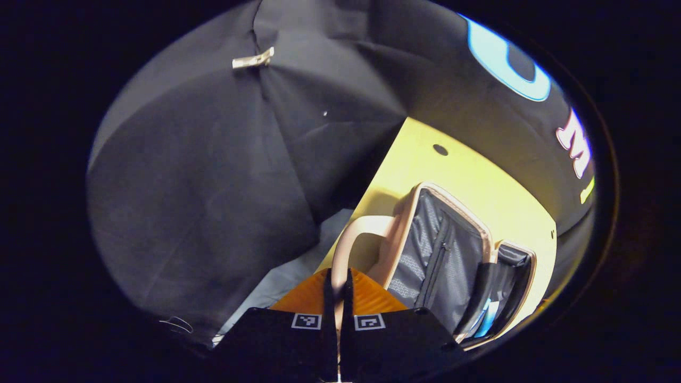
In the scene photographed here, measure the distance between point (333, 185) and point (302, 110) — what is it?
405mm

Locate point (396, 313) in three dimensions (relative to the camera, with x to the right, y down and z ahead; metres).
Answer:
(0.026, 0.066, 0.063)

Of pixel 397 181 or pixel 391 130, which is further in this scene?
pixel 391 130

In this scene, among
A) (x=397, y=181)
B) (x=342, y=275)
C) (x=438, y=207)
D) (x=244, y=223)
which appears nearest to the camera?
(x=342, y=275)

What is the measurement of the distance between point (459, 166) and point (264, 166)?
1.899 feet

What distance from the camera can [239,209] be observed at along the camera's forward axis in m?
0.445

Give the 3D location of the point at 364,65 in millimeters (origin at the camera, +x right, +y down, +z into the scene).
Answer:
(57, -424, 356)

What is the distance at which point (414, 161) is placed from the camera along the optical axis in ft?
1.429

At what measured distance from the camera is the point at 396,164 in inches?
16.53

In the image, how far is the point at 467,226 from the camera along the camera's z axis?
24.1 cm

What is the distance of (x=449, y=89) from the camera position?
1.056 ft

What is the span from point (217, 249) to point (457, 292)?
68.3cm

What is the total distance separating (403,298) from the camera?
6.91 inches

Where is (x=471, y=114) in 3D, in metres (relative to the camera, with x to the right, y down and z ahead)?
(0.384, -0.278, 0.352)

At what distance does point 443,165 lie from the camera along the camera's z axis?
1.448 feet

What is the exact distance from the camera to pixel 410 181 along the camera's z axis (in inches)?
15.46

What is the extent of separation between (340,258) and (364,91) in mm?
537

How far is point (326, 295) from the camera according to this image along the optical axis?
0.292 feet

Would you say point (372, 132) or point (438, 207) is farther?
point (372, 132)

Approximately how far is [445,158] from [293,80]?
0.508 metres

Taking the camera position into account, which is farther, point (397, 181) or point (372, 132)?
point (372, 132)

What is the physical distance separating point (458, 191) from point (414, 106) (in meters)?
0.362

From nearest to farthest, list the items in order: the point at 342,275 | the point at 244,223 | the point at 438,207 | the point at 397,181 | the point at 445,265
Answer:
the point at 342,275 < the point at 445,265 < the point at 438,207 < the point at 397,181 < the point at 244,223
